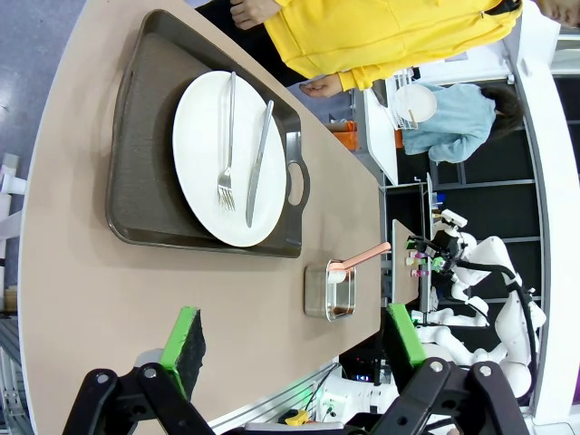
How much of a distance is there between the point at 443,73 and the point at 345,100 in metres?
1.623

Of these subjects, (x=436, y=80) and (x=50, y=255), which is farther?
(x=436, y=80)

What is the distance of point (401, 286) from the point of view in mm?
2183

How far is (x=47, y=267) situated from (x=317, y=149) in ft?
2.098

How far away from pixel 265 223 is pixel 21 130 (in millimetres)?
1078

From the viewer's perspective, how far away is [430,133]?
1894mm

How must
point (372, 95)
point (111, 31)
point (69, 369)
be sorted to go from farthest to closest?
point (372, 95), point (111, 31), point (69, 369)

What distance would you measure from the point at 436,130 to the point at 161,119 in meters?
1.870

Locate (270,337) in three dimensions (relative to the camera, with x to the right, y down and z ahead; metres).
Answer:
(-0.031, 0.198, 0.544)

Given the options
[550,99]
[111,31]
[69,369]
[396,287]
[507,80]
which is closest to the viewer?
[69,369]

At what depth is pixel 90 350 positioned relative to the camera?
264 mm

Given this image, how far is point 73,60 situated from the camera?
0.256 metres

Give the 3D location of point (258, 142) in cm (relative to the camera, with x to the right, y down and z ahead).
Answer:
(-4.9, -12.9, 52.1)

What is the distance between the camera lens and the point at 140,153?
1.105 ft

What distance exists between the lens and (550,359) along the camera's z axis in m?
2.886

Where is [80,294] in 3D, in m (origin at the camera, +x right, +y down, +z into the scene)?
(-0.197, 0.068, 0.263)

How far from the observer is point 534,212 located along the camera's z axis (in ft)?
11.708

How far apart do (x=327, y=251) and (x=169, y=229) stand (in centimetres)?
47.5

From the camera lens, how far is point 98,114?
0.946 ft

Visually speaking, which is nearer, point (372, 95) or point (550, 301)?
point (372, 95)

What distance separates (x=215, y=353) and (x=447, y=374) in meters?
0.386

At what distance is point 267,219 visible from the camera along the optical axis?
52.6 cm

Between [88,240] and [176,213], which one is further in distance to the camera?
[176,213]
